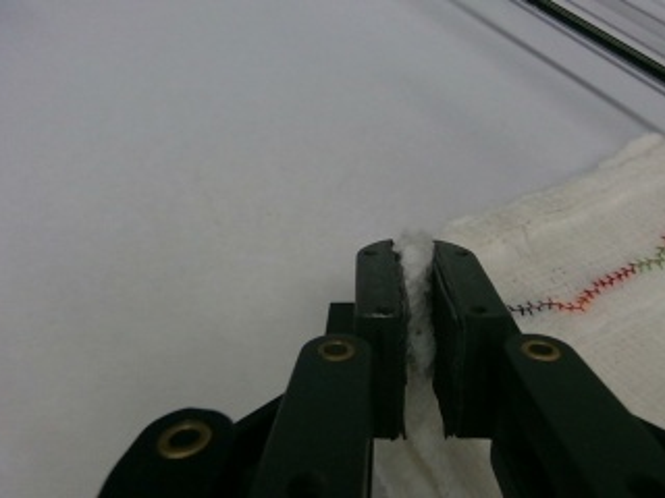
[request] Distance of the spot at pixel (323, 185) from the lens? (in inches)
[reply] 6 inches, roughly.
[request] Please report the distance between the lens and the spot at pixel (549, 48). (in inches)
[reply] Its depth is about 7 inches.
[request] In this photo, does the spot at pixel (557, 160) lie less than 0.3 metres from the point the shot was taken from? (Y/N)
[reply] Y.
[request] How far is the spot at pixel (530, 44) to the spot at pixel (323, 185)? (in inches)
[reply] Best guess: 4 inches.
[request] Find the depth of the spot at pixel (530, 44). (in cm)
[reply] 18 centimetres from the camera.
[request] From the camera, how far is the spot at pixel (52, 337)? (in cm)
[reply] Maybe 13 centimetres.
